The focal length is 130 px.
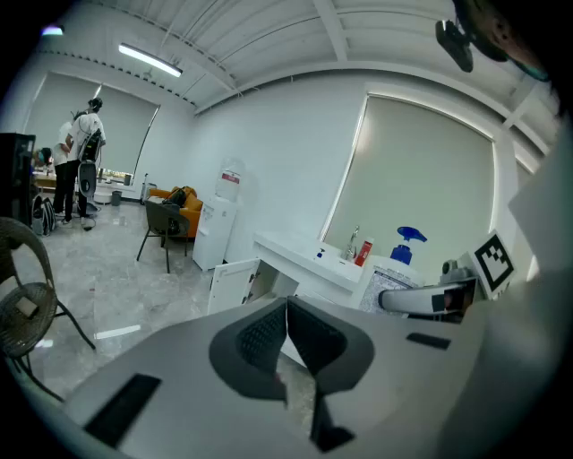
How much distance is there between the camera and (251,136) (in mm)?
1565

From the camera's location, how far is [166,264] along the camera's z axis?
1212 mm

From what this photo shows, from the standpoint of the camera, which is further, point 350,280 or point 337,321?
point 350,280

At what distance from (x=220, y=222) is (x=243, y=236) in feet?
0.990

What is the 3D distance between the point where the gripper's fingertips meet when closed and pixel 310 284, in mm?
579

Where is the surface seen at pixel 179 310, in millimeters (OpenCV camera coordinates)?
(-840, 626, 811)

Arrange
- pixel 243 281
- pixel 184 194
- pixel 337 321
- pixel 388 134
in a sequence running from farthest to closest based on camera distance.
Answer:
pixel 184 194, pixel 388 134, pixel 243 281, pixel 337 321

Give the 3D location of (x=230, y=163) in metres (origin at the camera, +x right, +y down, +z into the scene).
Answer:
(-0.605, -0.736, 1.321)

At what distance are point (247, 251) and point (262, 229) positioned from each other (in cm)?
31.7

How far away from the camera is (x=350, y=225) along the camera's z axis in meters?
1.152

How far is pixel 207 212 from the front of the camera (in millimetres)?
1374

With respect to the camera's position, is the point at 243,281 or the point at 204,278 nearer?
the point at 243,281

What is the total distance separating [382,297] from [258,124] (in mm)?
2126

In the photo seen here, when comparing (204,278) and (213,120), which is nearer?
(204,278)

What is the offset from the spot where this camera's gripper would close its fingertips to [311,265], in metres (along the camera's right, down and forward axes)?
(0.108, 0.108, 0.505)

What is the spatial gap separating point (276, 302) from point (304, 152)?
1.409 m

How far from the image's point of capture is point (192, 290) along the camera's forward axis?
3.524ft

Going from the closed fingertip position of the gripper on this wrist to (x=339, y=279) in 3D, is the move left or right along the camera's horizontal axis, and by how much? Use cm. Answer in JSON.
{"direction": "right", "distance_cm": 22.9}

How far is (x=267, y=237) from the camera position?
2.430ft

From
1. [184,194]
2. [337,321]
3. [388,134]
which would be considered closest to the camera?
[337,321]

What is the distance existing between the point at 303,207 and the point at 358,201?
513 millimetres

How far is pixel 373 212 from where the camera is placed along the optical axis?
3.489 feet

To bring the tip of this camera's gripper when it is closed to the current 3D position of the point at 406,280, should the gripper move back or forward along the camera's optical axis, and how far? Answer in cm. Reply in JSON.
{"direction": "forward", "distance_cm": 2.4}

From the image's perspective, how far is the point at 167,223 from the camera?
106.3 centimetres

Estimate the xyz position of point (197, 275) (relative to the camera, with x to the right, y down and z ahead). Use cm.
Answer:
(-98.0, 49.1, 130.0)

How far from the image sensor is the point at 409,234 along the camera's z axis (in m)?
0.164

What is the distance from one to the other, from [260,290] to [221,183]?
3.849ft
